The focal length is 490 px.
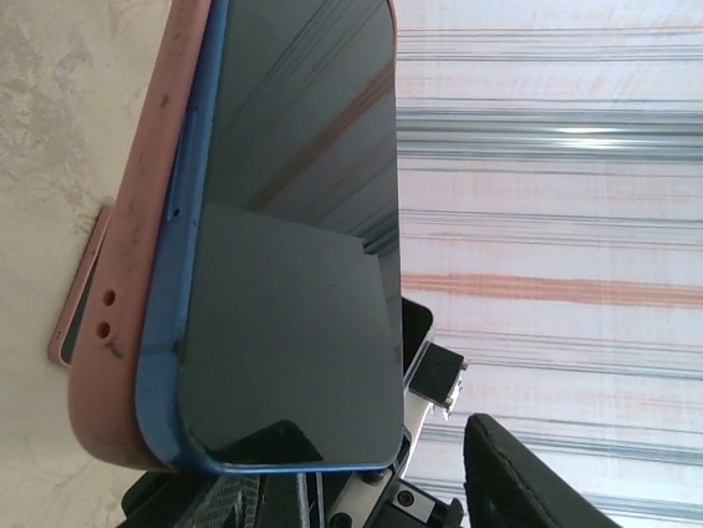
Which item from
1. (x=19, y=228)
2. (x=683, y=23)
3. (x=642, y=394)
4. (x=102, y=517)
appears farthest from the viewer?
(x=642, y=394)

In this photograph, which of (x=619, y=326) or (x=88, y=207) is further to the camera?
(x=619, y=326)

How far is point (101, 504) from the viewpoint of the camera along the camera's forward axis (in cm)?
45.4

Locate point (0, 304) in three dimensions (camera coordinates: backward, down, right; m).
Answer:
(-0.337, 0.028, -0.247)

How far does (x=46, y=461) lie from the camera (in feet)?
1.26

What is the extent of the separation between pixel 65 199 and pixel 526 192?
0.65 meters

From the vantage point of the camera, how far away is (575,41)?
0.61 metres

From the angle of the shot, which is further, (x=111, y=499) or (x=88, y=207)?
(x=111, y=499)

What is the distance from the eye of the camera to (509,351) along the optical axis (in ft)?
2.37

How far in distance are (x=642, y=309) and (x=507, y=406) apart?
25.0 centimetres

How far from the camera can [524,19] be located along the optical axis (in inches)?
23.13

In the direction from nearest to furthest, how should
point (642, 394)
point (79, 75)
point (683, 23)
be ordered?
point (79, 75) → point (683, 23) → point (642, 394)

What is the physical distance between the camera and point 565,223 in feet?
2.50

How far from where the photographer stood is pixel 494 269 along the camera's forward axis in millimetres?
757

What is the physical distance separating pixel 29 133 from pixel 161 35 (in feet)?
0.74

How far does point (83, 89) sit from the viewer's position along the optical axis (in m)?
0.41

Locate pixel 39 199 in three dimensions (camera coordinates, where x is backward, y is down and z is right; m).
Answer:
(-0.368, -0.049, -0.238)

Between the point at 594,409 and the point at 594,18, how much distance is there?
1.691 ft

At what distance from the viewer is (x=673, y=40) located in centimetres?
59.4

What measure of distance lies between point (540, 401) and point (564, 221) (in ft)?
0.93

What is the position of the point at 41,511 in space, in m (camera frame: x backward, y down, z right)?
(-0.382, 0.198, -0.249)

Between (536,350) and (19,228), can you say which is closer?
(19,228)

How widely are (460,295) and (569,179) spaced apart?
26.0 cm
